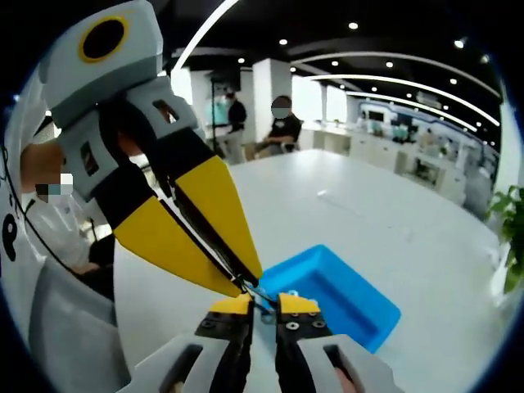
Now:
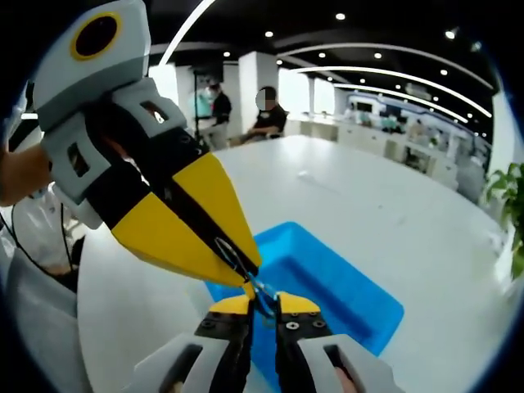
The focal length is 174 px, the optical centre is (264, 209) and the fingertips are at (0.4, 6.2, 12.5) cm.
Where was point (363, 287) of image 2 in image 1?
[372, 296]
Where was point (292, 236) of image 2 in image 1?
[321, 256]
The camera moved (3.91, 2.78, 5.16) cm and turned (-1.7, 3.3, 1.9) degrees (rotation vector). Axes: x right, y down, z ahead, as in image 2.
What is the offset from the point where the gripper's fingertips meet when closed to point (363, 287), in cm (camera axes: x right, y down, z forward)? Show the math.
Match in image 1: (372, 296)
Lens distortion: too large to triangulate
Estimated depth ≈ 13.2 cm
Right of the camera ≈ 9.4 cm
Down from the camera ≈ 7.3 cm
From the fingertips = (right, down, depth) - fingertips = (9.4, 7.3, 13.2) - (0.4, 6.2, 12.5) = (9.0, 1.1, 0.7) cm
Would closing now pinch that exact spot? no
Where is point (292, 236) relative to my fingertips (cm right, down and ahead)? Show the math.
Match in image 1: (321, 256)
Lens distortion: too large to triangulate
Estimated depth ≈ 20.8 cm
Right of the camera ≈ 3.5 cm
Down from the camera ≈ 3.2 cm
From the fingertips = (right, down, depth) - fingertips = (3.5, 3.2, 20.8) - (0.4, 6.2, 12.5) = (3.1, -3.0, 8.3) cm
Would closing now pinch that exact spot? no
